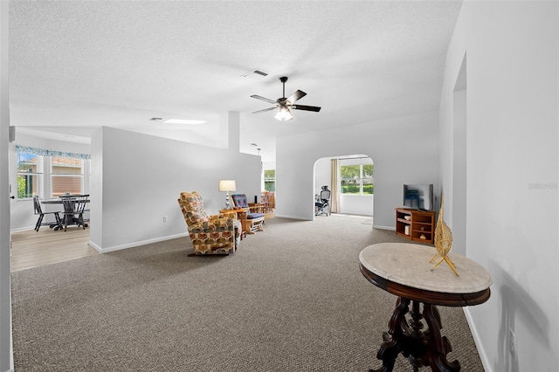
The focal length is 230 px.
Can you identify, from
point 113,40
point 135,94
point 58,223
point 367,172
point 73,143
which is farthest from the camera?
point 367,172

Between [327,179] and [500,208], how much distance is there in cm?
850

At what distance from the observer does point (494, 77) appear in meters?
1.32

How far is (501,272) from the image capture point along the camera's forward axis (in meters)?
1.21

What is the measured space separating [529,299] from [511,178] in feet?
1.73

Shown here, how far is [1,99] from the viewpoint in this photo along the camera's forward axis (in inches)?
49.6

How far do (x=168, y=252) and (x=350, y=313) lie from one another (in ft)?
9.94

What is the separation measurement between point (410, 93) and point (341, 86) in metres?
1.39

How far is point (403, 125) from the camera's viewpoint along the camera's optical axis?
5664 millimetres

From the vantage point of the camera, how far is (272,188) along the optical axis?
42.6 feet

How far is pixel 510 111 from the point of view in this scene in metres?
1.11

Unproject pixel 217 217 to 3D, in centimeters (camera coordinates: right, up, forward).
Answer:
(-103, -52, 379)

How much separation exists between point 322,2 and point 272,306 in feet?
9.49

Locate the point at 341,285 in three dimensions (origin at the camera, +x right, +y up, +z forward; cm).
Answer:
(69, -111, 259)

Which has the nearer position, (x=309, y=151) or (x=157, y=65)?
(x=157, y=65)

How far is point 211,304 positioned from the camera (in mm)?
2178

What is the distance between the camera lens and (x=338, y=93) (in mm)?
4633

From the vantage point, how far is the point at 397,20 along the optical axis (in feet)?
7.95

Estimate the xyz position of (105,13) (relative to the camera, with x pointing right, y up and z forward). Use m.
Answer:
(-1.69, 1.67, 2.24)

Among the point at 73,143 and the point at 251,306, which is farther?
the point at 73,143

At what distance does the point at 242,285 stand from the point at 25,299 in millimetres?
2079

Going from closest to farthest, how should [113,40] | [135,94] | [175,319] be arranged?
[175,319] < [113,40] < [135,94]

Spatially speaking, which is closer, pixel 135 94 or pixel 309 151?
pixel 135 94
